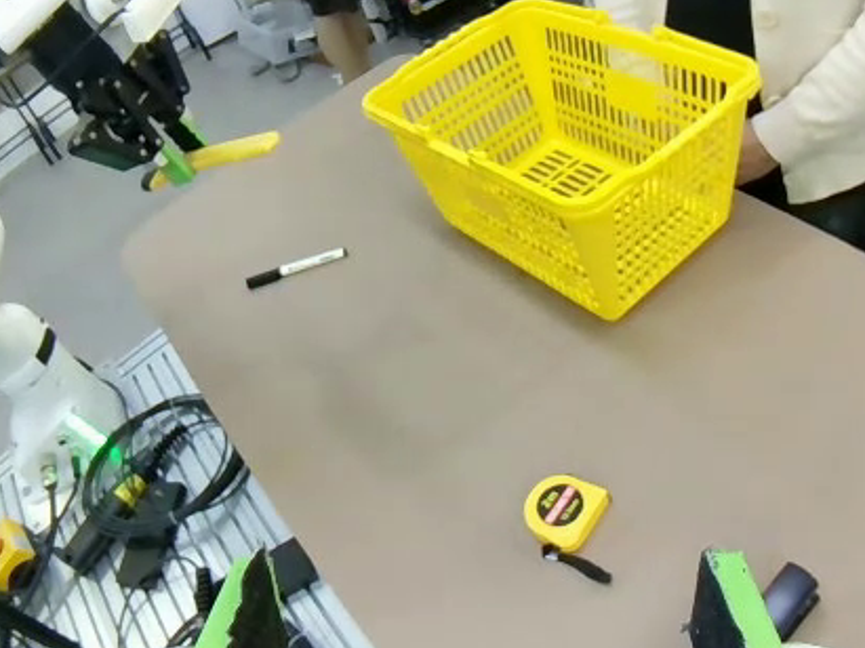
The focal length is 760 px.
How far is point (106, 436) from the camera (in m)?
1.010
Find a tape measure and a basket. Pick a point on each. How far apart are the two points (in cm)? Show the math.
Tape measure: pixel (565, 508), depth: about 60.5 cm
Basket: pixel (584, 144), depth: about 91.4 cm
Difference in the image plane: about 37.9 cm
Depth difference = 91.4 - 60.5 = 30.9 cm
Total distance = sqrt(difference in the image plane^2 + depth difference^2) = sqrt(37.9^2 + 30.9^2) = 48.9 cm
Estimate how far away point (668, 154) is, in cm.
59.8
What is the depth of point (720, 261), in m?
0.751
